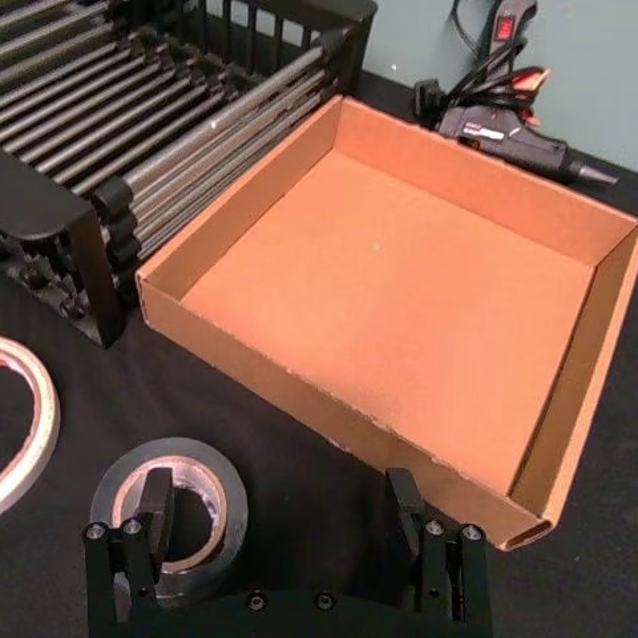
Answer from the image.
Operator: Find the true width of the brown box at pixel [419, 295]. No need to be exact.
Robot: ~8 in
